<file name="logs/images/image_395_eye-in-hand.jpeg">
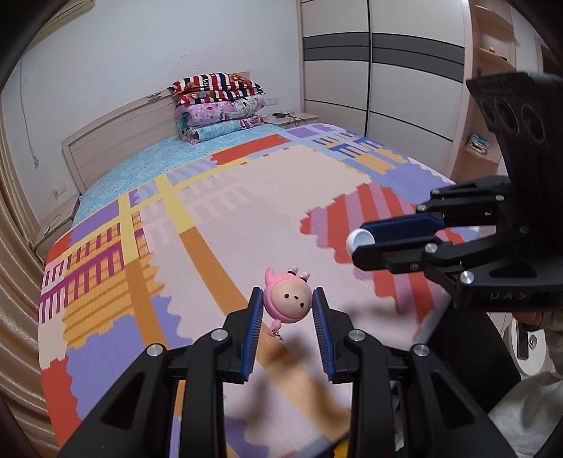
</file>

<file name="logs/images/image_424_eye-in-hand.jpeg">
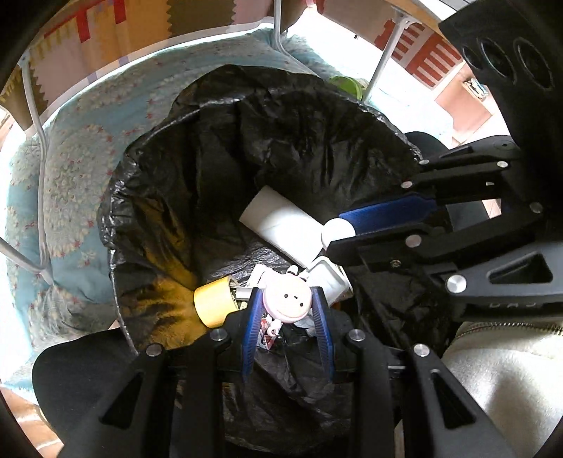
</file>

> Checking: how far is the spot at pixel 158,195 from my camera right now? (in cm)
9.8cm
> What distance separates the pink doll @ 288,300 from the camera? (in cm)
11.2cm
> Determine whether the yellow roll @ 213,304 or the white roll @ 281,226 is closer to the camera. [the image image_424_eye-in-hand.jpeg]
the yellow roll
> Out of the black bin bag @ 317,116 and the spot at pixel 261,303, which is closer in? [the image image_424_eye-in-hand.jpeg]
the spot at pixel 261,303
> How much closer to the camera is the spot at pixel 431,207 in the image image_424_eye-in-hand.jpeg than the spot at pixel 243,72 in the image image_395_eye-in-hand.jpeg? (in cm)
141.9cm
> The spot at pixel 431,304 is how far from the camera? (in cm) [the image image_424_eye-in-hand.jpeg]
14.0cm
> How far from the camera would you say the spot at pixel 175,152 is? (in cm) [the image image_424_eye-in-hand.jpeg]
9.4cm
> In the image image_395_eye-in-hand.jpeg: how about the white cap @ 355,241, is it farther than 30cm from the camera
no
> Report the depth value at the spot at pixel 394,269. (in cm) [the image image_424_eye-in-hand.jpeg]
8.4cm
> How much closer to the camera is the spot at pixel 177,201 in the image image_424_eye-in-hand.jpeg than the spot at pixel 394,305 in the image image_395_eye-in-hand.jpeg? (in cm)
5.6cm
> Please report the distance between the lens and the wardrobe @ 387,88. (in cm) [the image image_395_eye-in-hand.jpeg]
130.7cm
